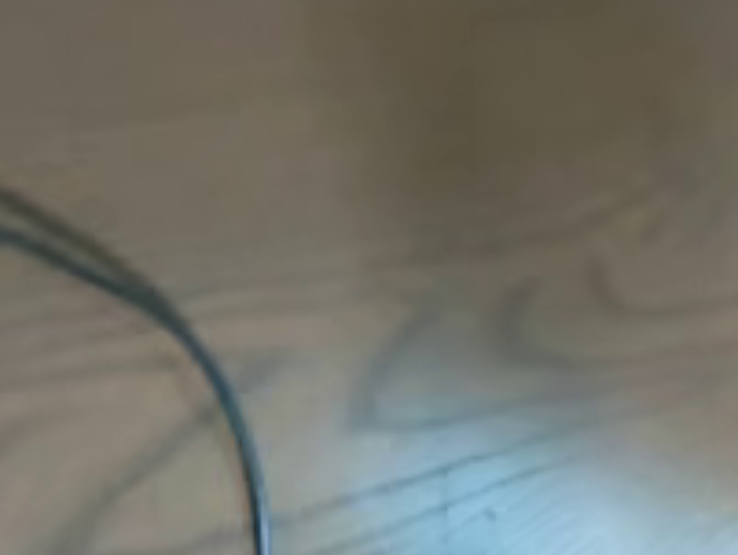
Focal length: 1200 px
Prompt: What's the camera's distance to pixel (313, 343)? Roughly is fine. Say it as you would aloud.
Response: Forty-four centimetres

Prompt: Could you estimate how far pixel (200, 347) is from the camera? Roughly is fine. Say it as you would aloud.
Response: Forty centimetres

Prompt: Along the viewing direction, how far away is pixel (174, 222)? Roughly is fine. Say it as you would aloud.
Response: Thirty-eight centimetres

